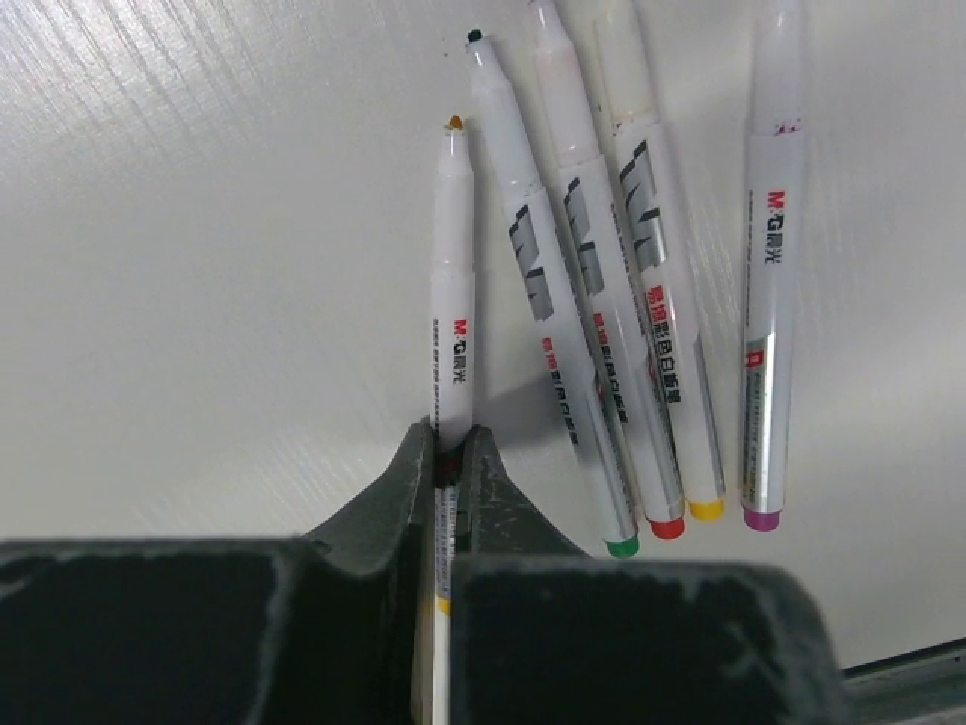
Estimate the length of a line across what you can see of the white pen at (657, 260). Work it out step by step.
True span ≈ 1.1 cm
Edges: (637, 264), (688, 255)
Span in the image = √((688 − 637)² + (264 − 255)²) = 52 px
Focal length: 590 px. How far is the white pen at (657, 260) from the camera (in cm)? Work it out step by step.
Distance = focal length × true span / span in the image = 590 × 1.1 / 52 = 12.5 cm
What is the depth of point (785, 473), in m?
0.155
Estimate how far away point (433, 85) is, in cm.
11.3
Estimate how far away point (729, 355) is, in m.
0.139
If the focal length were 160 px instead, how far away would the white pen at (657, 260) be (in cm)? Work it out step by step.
Distance = focal length × true span / span in the image = 160 × 1.1 / 52 = 3.4 cm
